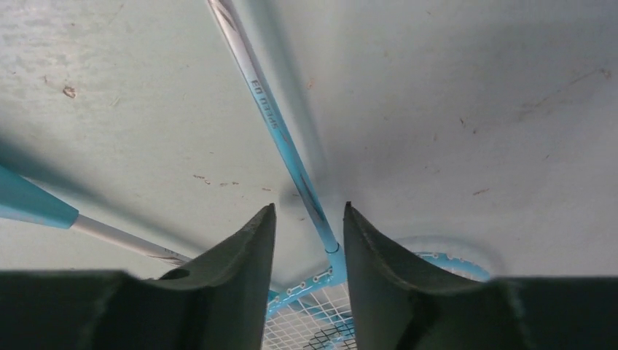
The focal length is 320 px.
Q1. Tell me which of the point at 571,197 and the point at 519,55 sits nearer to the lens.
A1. The nearer one is the point at 519,55.

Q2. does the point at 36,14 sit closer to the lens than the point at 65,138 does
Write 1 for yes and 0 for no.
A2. 1

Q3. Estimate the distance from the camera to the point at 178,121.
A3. Estimated at 4.9 inches.

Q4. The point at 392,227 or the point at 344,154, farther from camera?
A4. I'd go with the point at 392,227.

